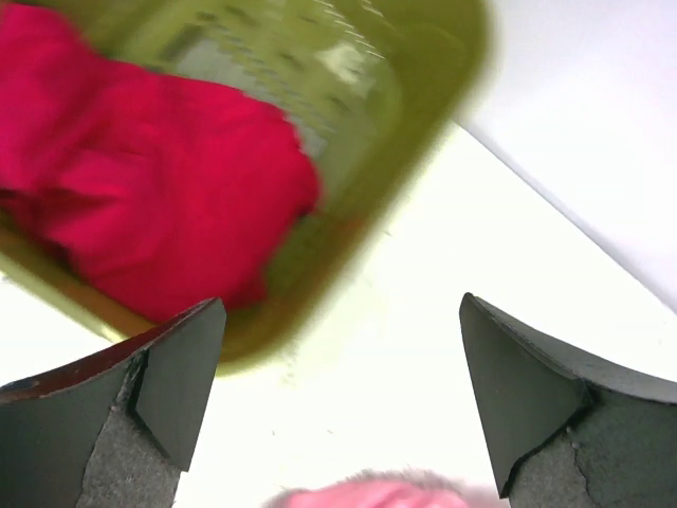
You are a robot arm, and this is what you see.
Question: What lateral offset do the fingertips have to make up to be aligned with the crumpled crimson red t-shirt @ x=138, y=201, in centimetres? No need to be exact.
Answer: 15 centimeters left

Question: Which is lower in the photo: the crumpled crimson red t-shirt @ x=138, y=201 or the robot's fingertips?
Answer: the robot's fingertips

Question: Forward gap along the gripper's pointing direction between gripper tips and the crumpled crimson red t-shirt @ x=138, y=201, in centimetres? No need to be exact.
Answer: 15 centimeters

